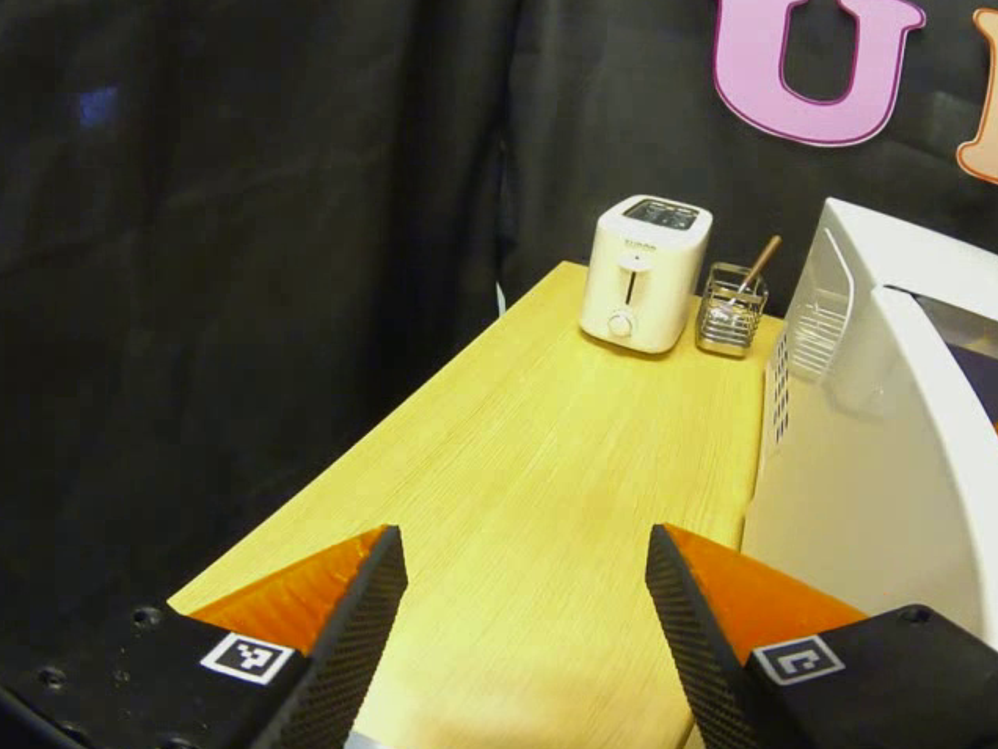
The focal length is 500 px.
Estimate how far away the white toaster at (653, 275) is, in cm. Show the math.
Real size ≈ 12.3 cm
Edges: (590, 260), (694, 286)
Apparent size = √((694 - 590)² + (286 - 260)²) = 107 px
Distance = focal length × real size / apparent size = 500 × 12.3 / 107 = 57.5 cm
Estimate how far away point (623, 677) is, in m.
0.237
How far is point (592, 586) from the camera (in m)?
0.307
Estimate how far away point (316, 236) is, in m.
0.491
